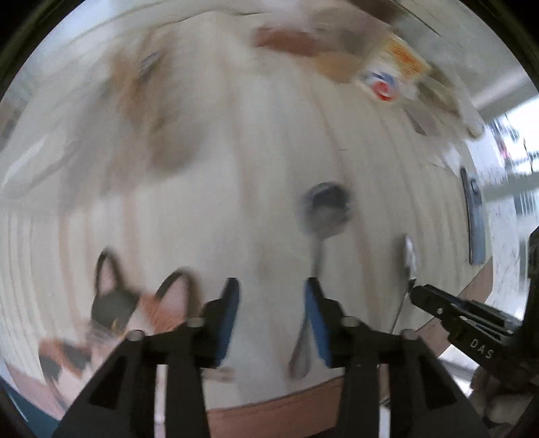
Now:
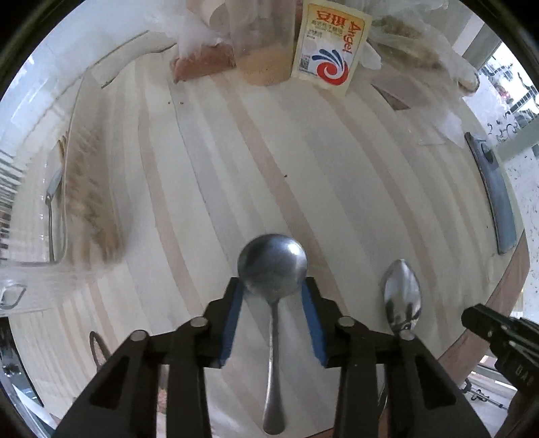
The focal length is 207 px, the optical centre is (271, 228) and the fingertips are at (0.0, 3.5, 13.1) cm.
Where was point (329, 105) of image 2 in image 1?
[374, 112]
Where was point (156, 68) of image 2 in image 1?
[238, 27]
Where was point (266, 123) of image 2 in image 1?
[330, 107]
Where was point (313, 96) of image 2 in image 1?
[364, 101]
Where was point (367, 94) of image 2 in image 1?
[399, 114]
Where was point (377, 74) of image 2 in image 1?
[409, 102]
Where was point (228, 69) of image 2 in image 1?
[305, 55]
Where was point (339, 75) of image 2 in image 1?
[388, 95]
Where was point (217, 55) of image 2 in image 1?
[300, 41]
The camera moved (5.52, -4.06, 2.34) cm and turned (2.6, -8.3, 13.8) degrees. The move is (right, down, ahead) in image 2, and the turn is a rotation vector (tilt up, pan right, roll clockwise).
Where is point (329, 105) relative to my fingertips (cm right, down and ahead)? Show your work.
Same point in image 1: (374, 112)
Lens distortion: too large to triangulate
Depth ~ 14.1 cm
Right of the camera ~ 4.6 cm
Down from the camera ~ -9.9 cm
Offset = (right, down, depth) - fingertips = (4.6, -9.9, 14.1) - (0.0, 3.5, 13.1) = (4.6, -13.4, 1.0) cm
Between the fingers? no
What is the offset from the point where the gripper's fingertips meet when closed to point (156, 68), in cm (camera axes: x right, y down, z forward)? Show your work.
Same point in image 1: (238, 27)
Lens distortion: too large to triangulate
Depth ~ 15.3 cm
Right of the camera ~ -13.1 cm
Down from the camera ~ -18.1 cm
Offset = (right, down, depth) - fingertips = (-13.1, -18.1, 15.3) - (0.0, 3.5, 13.1) = (-13.1, -21.6, 2.2) cm
Between the fingers? no
